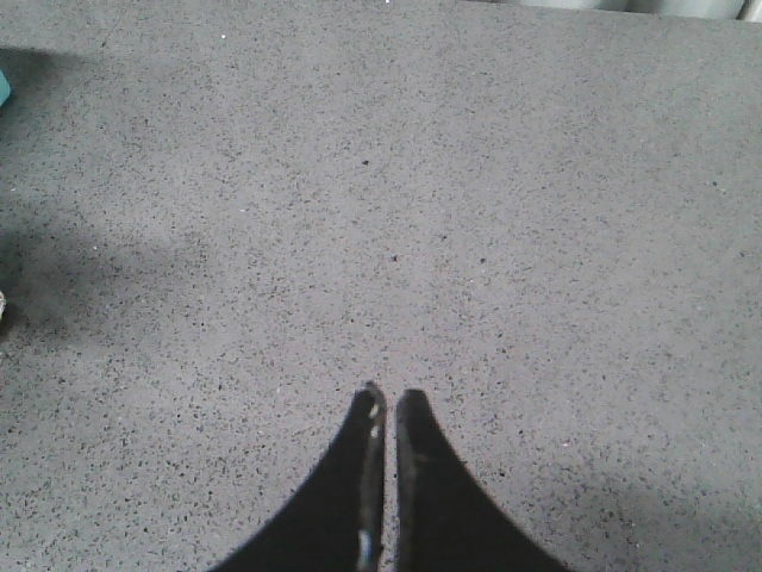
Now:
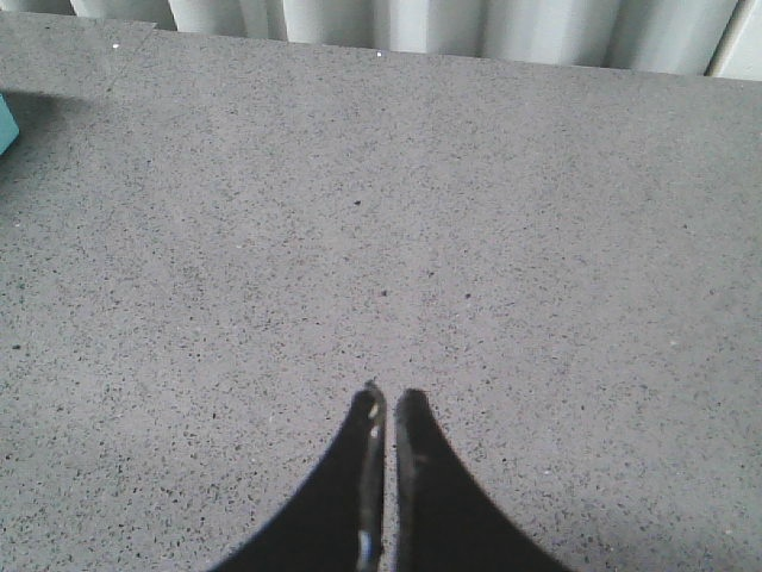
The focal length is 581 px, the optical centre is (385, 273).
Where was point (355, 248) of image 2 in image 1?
[364, 211]
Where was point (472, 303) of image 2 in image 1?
[487, 268]
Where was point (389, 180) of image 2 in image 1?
[399, 138]
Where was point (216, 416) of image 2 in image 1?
[222, 387]
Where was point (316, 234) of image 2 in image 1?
[322, 196]
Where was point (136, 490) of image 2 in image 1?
[141, 463]
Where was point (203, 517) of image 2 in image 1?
[210, 491]
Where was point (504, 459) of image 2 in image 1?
[520, 431]
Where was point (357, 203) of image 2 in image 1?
[366, 162]
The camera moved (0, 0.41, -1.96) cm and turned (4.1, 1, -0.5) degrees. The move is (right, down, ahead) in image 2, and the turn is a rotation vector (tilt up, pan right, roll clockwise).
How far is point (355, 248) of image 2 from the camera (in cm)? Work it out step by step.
Same point in image 1: (364, 211)
Lens distortion: small
Corrected for the turn = (364, 211) rotated by (-4.1, -1, 0.5) degrees = (354, 253)
Shift in y = 253 − 248 = 5 px, too small to triangulate
Depth by eye ≈ 44.3 cm
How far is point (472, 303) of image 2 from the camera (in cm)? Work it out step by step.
Same point in image 1: (487, 268)
Lens distortion: small
Corrected for the turn = (487, 268) rotated by (-4.1, -1, 0.5) degrees = (477, 310)
Shift in y = 310 − 303 = 7 px, too small to triangulate
Depth by eye ≈ 41.1 cm
